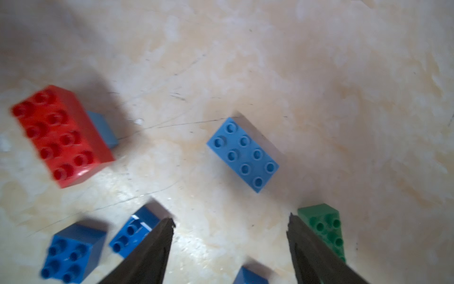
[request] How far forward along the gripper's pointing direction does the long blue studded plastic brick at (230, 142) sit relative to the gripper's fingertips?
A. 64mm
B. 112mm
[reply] A. 64mm
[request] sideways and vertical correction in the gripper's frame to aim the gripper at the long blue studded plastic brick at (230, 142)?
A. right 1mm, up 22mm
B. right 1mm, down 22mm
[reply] A. right 1mm, up 22mm
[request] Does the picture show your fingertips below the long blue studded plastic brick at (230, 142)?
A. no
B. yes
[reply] B. yes
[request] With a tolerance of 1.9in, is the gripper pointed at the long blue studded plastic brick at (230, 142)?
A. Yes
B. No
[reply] A. Yes
